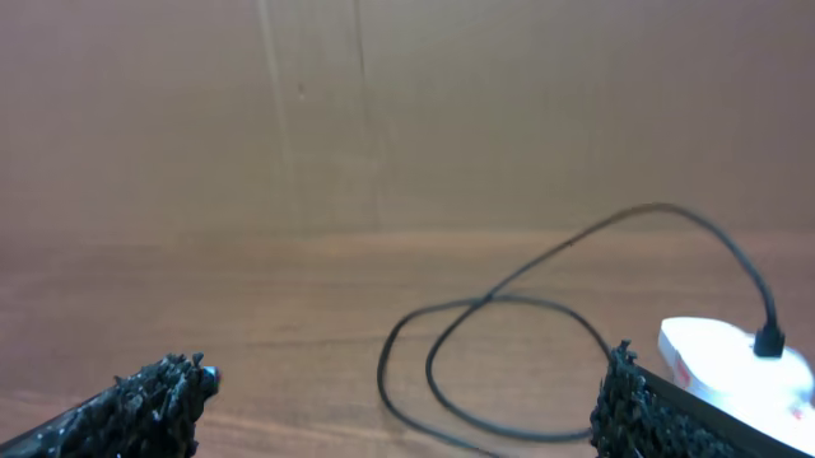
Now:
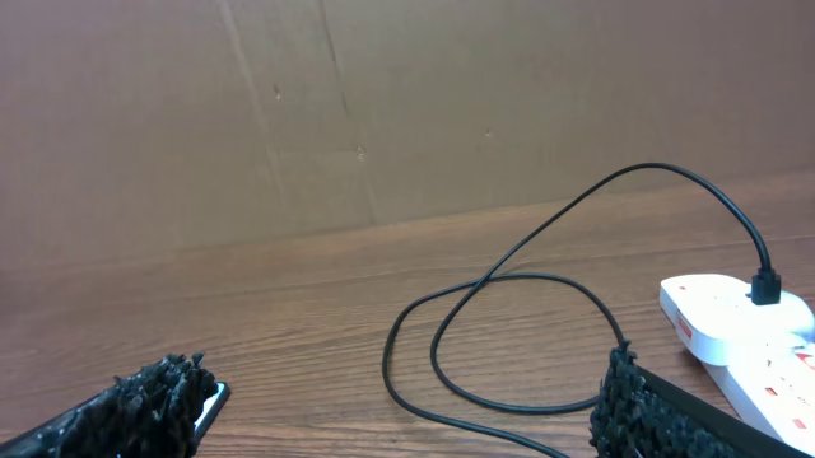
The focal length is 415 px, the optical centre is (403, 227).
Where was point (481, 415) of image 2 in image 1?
[472, 434]
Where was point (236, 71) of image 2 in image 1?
[263, 66]
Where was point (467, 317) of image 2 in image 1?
[466, 335]
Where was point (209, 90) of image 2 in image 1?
[234, 81]
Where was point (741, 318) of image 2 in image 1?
[742, 369]
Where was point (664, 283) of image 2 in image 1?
[665, 322]
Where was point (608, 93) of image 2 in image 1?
[625, 131]
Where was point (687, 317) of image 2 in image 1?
[686, 362]
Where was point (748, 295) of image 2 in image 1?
[750, 346]
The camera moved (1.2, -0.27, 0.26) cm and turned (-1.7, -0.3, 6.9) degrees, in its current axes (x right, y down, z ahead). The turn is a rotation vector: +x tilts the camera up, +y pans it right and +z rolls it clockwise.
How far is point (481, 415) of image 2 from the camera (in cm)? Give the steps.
Match in image 1: (472, 434)
Lens distortion: small
Without the rotation = (472, 434) rotated by (1.7, 0.3, -6.9) degrees = (497, 409)
Parallax in x = 497 − 481 = 16 px
Pixels from centre = 497 − 403 = 94 px
Depth = (focal length × move right − pixels from centre × move ahead) ÷ parallax = (415 × 1.2 − 94 × 0.26) ÷ 16 = (498 − 24.44) ÷ 16 = 473.56 ÷ 16 = 29.6 cm
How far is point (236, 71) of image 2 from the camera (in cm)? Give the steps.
Match in image 1: (263, 66)
Lens distortion: small
Without the rotation = (263, 66) rotated by (1.7, 0.3, -6.9) degrees = (245, 70)
Parallax in x = 245 − 236 = 9 px, too small to triangulate
Depth ≈ 59.9 cm
